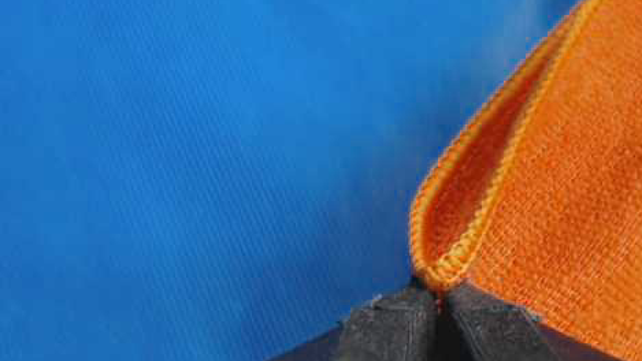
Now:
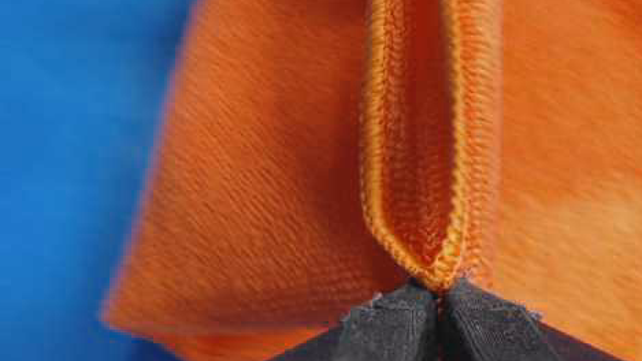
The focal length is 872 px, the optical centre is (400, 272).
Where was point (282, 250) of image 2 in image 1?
out of view
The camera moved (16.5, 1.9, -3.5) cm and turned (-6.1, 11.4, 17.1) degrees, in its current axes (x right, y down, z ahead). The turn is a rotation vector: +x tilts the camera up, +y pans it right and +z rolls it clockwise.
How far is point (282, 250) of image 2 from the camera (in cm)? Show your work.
Match in image 1: out of view, so can't triangulate
Depth: about 18.9 cm
